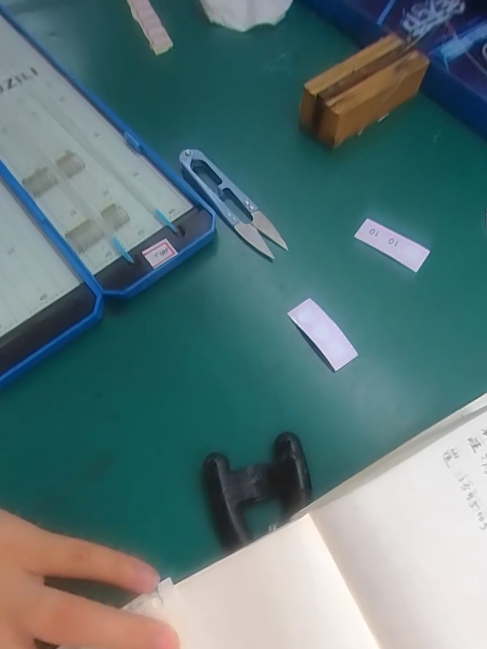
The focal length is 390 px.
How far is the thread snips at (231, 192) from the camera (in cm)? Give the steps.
Edge pixels: (189, 149), (287, 250)
Real size ≈ 9.6 cm
Size in pixels = √((287 − 189)² + (250 − 149)²) = 141 px
Distance from the camera = focal length × real size / size in pixels = 390 × 9.6 / 141 = 26.6 cm
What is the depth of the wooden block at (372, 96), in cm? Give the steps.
Edge pixels: (301, 128), (424, 54)
Real size ≈ 10.4 cm
Size in pixels = √((424 − 301)² + (128 − 54)²) = 144 px
Distance from the camera = focal length × real size / size in pixels = 390 × 10.4 / 144 = 28.2 cm
